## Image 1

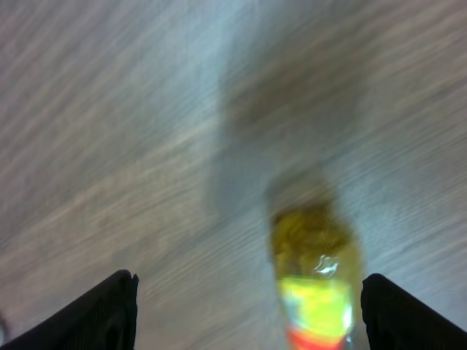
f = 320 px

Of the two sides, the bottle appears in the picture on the right.
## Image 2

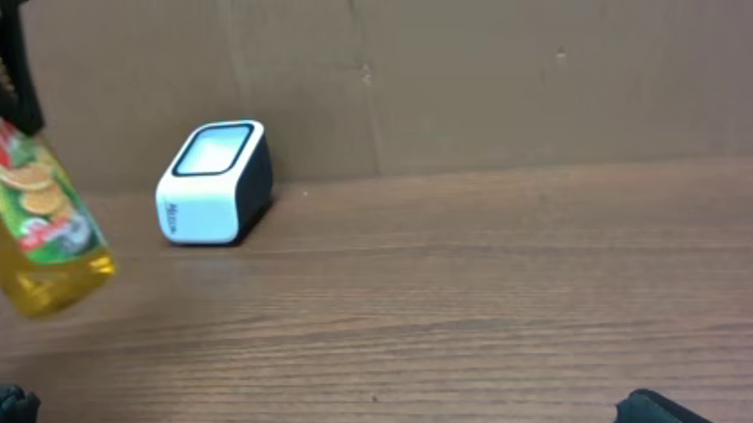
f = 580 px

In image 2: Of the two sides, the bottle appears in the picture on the left.
